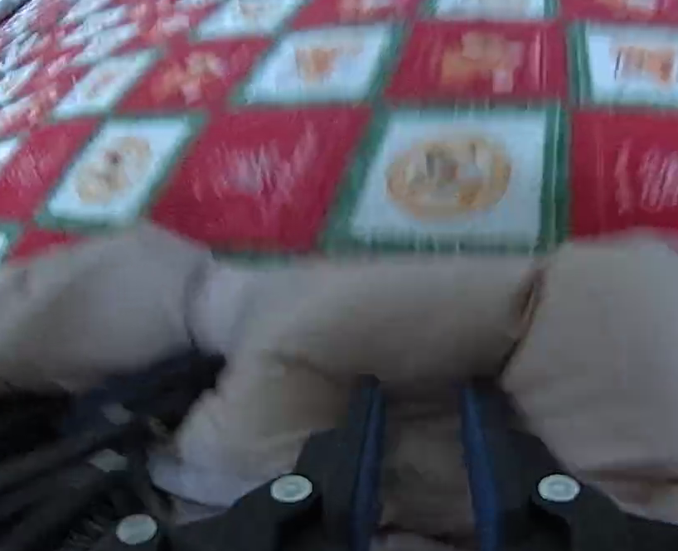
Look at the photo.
1. How much distance separates the camera from pixel x=227, y=240? (in inches) Round it. Say it as you would aloud.
Eight inches.
2. How far is pixel x=671, y=181 from me, looking through this camera? (in inches) Round it. Say it as you would aloud.
Six inches.
3. Measured from the camera, is pixel x=592, y=277 farther than pixel x=613, y=215?
Nope.
